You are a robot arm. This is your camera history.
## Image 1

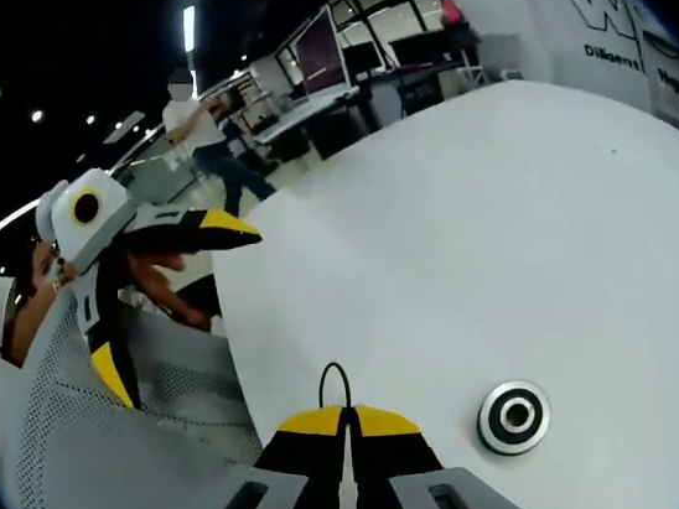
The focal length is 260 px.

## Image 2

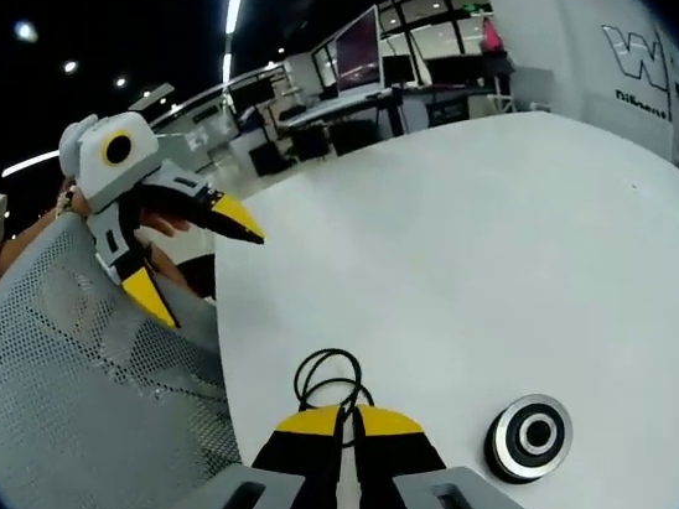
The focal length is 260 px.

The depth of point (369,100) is fifty-three centimetres.
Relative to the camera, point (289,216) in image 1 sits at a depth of forty centimetres.
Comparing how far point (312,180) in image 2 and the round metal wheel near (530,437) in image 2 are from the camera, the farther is point (312,180) in image 2.
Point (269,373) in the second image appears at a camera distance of sixteen centimetres.
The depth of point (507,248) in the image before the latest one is nineteen centimetres.
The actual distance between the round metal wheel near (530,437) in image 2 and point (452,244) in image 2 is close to seventeen centimetres.
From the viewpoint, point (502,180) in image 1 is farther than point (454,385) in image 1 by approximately thirteen centimetres.
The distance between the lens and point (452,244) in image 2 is twenty-one centimetres.
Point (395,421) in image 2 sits eight centimetres from the camera.
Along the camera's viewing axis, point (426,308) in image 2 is seventeen centimetres out.
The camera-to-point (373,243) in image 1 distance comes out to twenty-seven centimetres.
